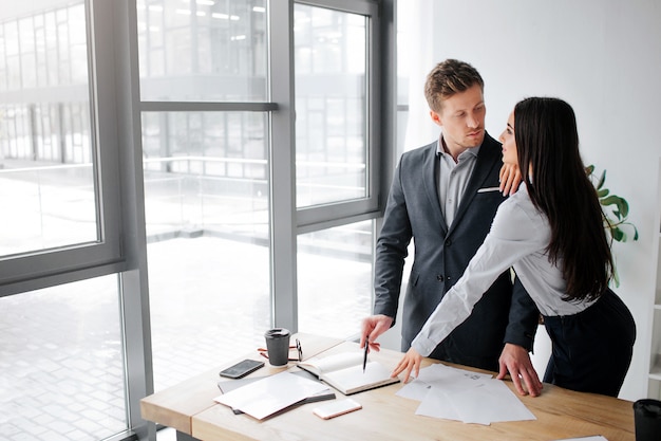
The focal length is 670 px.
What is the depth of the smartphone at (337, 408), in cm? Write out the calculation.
Edges: (314, 414), (357, 402)
Physical size across the view ≈ 11.7 cm
Size in the image = √((357 − 314)² + (414 − 402)²) = 45 px
Distance = focal length × physical size ÷ size in the image = 670 × 11.7 ÷ 45 = 174.2 cm
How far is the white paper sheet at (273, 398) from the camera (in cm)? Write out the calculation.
Edges: (215, 400), (333, 391)
Physical size across the view ≈ 32.7 cm
Size in the image = √((333 − 215)² + (400 − 391)²) = 118 px
Distance = focal length × physical size ÷ size in the image = 670 × 32.7 ÷ 118 = 185.7 cm
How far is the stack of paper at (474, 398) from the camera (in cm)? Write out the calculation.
Edges: (396, 393), (536, 417)
Physical size across the view ≈ 38.4 cm
Size in the image = √((536 − 396)² + (417 − 393)²) = 142 px
Distance = focal length × physical size ÷ size in the image = 670 × 38.4 ÷ 142 = 181.2 cm
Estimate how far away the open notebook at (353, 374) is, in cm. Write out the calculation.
Edges: (298, 365), (398, 381)
Physical size across the view ≈ 30.4 cm
Size in the image = √((398 − 298)² + (381 − 365)²) = 101 px
Distance = focal length × physical size ÷ size in the image = 670 × 30.4 ÷ 101 = 201.7 cm
